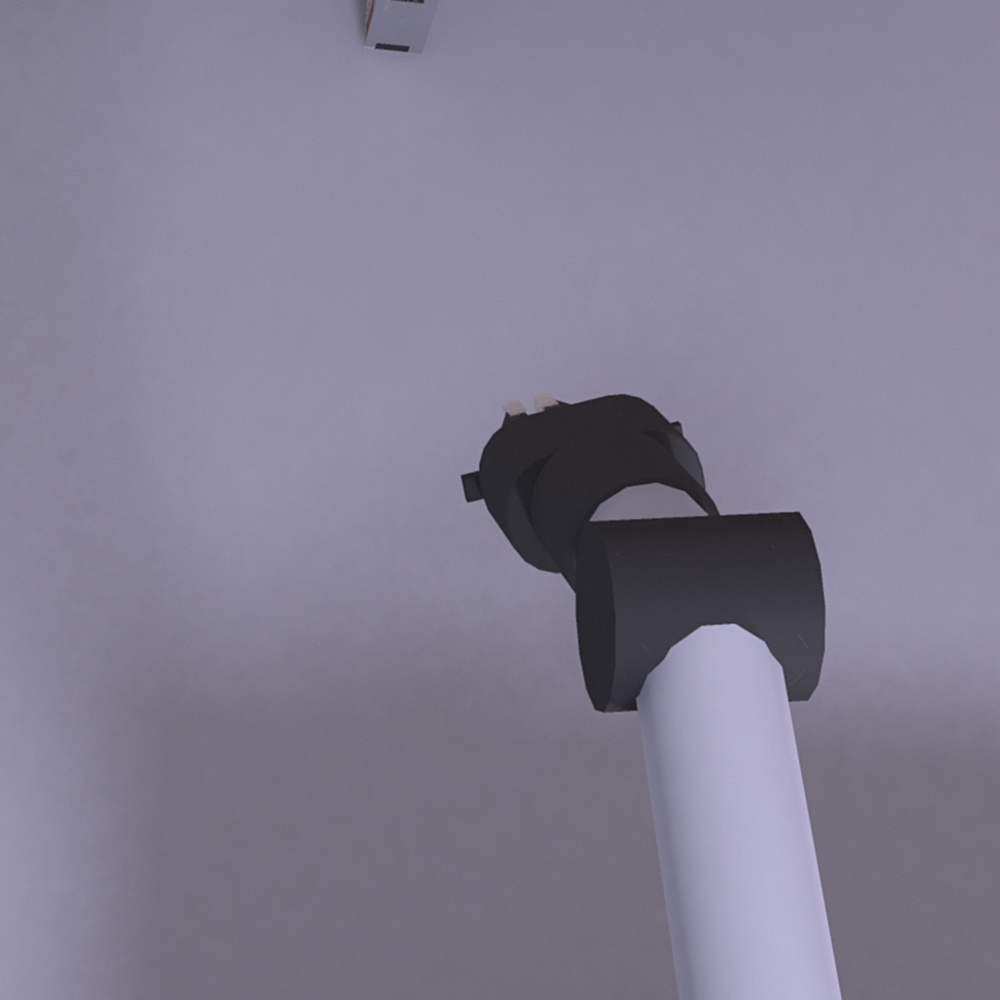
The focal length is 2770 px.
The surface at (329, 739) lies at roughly 2.3 m from the camera.
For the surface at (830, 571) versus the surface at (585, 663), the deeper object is the surface at (830, 571).
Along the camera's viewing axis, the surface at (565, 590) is 2.4 m out.
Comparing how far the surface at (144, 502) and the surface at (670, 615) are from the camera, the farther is the surface at (144, 502).
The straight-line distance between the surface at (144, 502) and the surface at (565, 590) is 0.4 m.
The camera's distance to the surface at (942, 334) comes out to 2.5 m.
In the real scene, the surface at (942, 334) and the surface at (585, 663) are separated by 1.6 m, point to point.
